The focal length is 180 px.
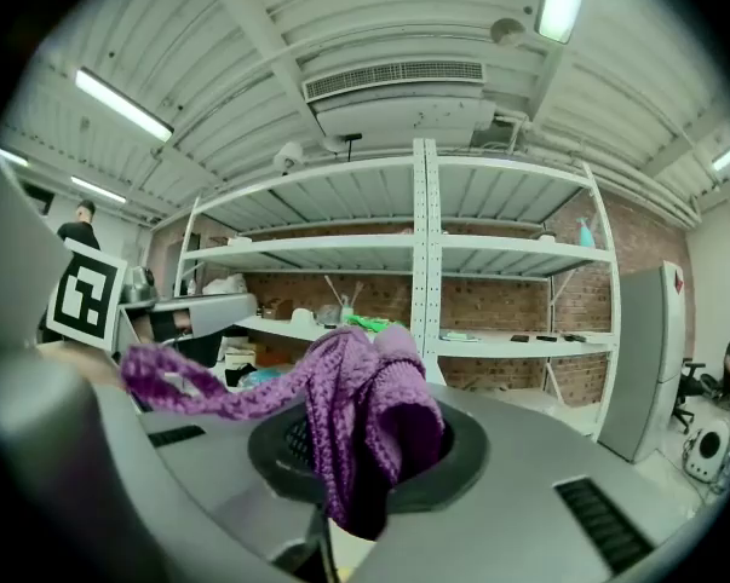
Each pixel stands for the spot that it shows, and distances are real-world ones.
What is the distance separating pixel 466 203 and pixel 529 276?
27.33 inches

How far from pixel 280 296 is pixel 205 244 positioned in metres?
1.65

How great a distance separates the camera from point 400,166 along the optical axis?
77.0 centimetres

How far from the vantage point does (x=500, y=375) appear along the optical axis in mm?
1107

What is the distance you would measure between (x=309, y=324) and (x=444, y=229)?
1.20 meters

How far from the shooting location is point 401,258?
103.7cm

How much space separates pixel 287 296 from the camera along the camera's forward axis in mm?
1614

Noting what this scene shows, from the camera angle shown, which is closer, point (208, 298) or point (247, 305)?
point (208, 298)

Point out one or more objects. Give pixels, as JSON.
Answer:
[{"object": "purple cloth", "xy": [366, 417]}]

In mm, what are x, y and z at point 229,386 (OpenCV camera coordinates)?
(-789, 553, 860)

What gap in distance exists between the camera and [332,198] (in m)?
1.18

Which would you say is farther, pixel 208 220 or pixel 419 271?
pixel 208 220

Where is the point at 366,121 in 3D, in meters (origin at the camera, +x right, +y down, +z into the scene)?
(-0.001, -1.332, 1.117)

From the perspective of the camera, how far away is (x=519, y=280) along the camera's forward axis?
3.673ft

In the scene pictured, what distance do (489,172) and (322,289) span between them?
4.621 feet

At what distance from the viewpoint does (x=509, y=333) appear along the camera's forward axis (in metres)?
0.95

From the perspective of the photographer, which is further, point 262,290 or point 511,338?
point 262,290

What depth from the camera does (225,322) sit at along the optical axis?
0.15 m
